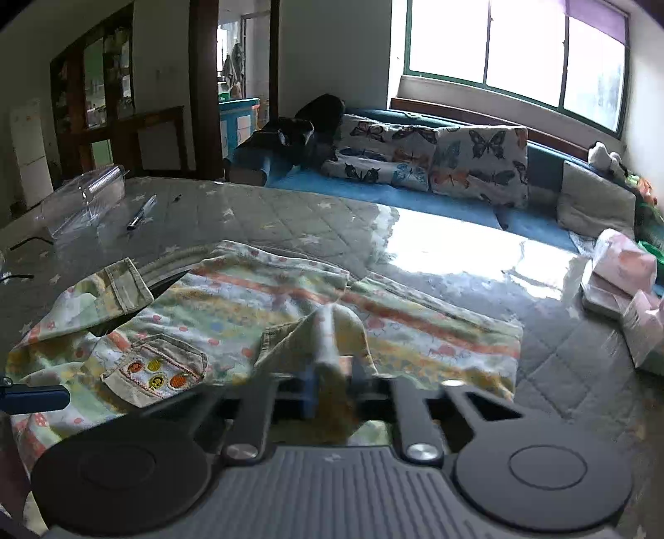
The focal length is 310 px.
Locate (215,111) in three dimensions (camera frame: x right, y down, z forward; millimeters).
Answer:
(-1000, -1522, 2226)

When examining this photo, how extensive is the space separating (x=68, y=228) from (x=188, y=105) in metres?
2.309

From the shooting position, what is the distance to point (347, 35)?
4.801ft

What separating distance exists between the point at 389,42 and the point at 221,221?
181.3 cm

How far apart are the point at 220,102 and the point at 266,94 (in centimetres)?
118.4

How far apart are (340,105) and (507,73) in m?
1.539

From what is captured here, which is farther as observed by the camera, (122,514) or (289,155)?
(289,155)

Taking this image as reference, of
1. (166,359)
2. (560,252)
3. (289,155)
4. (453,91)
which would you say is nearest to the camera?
(166,359)

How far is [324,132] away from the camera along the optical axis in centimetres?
162.9

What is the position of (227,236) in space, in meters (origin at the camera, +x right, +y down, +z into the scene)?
(-0.132, -0.065, 0.374)

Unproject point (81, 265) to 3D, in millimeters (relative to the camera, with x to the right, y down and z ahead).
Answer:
(-338, -30, 319)

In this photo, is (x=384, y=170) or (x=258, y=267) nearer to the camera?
(x=258, y=267)

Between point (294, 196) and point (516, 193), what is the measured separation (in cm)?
147.9

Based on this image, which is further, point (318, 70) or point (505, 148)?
point (318, 70)

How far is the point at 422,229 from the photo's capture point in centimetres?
40.5

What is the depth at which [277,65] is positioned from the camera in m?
1.702

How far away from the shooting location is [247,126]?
3.124 metres

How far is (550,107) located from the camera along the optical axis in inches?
67.78

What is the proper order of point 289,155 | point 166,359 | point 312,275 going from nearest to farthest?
point 166,359 → point 312,275 → point 289,155

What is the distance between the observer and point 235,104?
273.4 cm

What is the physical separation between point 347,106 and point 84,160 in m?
3.265

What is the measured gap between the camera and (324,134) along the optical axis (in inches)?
64.33

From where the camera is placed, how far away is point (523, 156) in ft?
4.454
